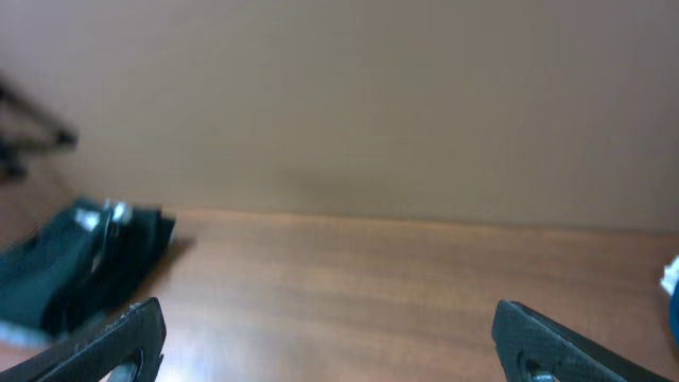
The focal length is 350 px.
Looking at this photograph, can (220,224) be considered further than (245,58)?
Yes

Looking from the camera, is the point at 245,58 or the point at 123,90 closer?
the point at 245,58

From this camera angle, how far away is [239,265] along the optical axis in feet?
1.935

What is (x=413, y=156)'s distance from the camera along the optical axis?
0.536 m

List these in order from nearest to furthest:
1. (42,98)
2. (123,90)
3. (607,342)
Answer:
(607,342)
(123,90)
(42,98)

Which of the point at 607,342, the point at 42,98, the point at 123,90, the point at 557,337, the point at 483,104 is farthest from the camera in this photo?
the point at 42,98

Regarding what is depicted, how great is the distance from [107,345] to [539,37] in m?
0.477

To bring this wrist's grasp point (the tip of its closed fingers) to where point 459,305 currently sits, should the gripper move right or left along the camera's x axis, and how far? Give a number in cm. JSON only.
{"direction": "right", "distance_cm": 16.2}

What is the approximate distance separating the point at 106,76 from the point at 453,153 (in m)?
0.632

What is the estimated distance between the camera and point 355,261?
548mm

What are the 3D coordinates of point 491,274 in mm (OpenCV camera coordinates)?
(219, 118, 481)

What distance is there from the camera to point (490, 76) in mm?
435

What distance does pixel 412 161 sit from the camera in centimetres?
54.3

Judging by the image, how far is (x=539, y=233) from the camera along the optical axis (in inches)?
20.85

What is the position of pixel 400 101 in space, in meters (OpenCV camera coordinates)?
(0.092, -0.126, 0.490)

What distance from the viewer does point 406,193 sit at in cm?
58.1

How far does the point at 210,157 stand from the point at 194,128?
6.2 centimetres

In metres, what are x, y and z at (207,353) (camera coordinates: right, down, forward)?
(-0.169, 0.216, 0.450)

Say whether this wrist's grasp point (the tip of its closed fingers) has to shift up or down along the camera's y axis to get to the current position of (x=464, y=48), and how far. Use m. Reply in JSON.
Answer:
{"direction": "up", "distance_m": 0.211}

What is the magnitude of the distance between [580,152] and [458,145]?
0.156m

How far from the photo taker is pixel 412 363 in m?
0.394

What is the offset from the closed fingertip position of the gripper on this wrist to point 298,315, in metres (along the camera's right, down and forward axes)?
(-0.052, 0.140, 0.383)

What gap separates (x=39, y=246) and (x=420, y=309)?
0.659 metres

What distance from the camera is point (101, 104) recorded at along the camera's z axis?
677 millimetres

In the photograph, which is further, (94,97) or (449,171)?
(94,97)

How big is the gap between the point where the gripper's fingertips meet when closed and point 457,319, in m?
0.390

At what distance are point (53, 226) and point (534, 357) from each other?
0.795 metres
